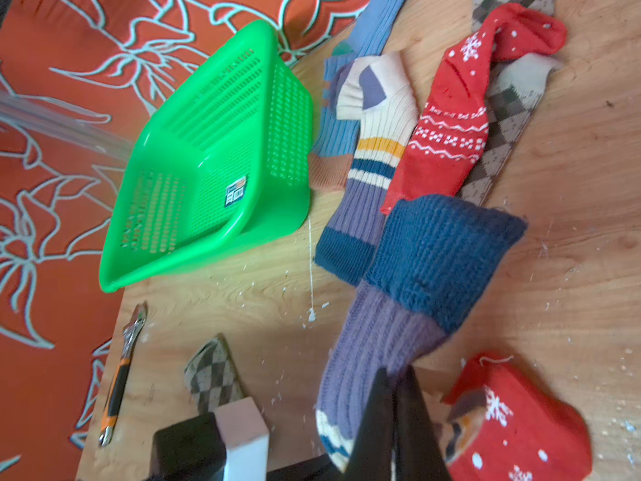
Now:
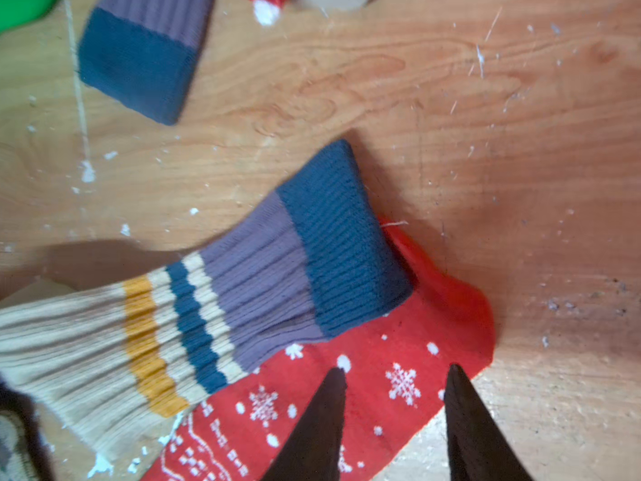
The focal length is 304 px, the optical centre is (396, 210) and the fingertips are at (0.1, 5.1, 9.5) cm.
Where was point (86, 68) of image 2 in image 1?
[318, 256]
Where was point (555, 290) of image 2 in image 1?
[629, 413]
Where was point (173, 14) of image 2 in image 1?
[365, 228]
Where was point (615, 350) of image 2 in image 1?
out of view
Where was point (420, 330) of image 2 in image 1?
[531, 439]
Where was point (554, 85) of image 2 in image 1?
[598, 263]
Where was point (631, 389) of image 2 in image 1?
out of view
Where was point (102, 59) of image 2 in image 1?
[327, 252]
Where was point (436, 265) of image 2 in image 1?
[534, 388]
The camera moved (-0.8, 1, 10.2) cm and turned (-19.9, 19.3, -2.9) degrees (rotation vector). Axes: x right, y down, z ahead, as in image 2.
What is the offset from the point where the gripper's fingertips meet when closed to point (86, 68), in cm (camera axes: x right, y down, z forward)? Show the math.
Match in image 1: (318, 256)
Lens distortion: small
With the camera's turn undone = (318, 256) rotated by (19.9, -19.3, 2.9) degrees = (191, 139)
Disparity in x = 191 - 86 = 105 px
Pixels from centre = 191 - 396 = -205 px
Depth = (focal length * move right - pixels from centre * move ahead) / disparity = (304 * (-0.8) - (-205) * 10.2) / 105 = (-243.2 - (-2091)) / 105 = 1847.8 / 105 = 17.6 cm
Right of the camera ≈ -18.0 cm
Down from the camera ≈ -7.7 cm
From the fingertips = (right, down, depth) - fingertips = (-18.0, -7.7, 17.6) - (0.1, 5.1, 9.5) = (-18.1, -12.8, 8.1) cm
Between the fingers? no
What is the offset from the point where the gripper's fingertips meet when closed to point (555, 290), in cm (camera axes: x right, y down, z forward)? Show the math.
Match in image 1: (629, 413)
Lens distortion: small
With the camera's turn undone = (629, 413) rotated by (19.9, -19.3, 2.9) degrees = (471, 272)
Disparity in x = 471 - 555 = -84 px
Pixels from centre = 471 - 396 = 75 px
Depth = (focal length * move right - pixels from centre * move ahead) / disparity = (304 * (-0.8) - 75 * 10.2) / (-84) = (-243.2 - 765) / (-84) = -1008.2 / (-84) = 12.0 cm
Right of the camera ≈ 6.3 cm
Down from the camera ≈ 2.9 cm
From the fingertips = (right, down, depth) - fingertips = (6.3, 2.9, 12.0) - (0.1, 5.1, 9.5) = (6.2, -2.2, 2.5) cm
Between the fingers? no
